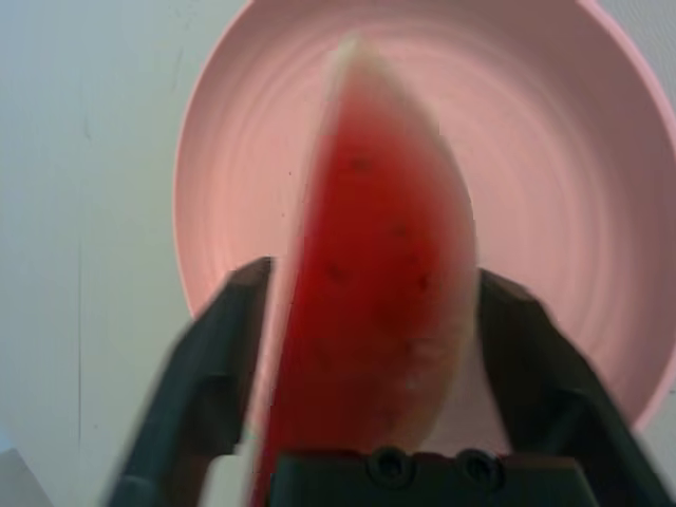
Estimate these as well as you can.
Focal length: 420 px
Question: dist the surface at x=513, y=183 to the surface at x=319, y=21? Answer in meters. Answer in a sentence.
Answer: distance from the surface at x=513, y=183 to the surface at x=319, y=21 is roughly 0.090 meters

Question: the depth at the surface at x=660, y=257? Answer in meters. Answer in a sentence.
Answer: From the viewpoint of this photo, the surface at x=660, y=257 is 0.105 meters away.

Question: For the surface at x=557, y=266 and the surface at x=319, y=21, which is farther from the camera? Answer in a sentence.
Answer: In this photo, of the surface at x=557, y=266 and the surface at x=319, y=21, the more distant one is the surface at x=319, y=21.

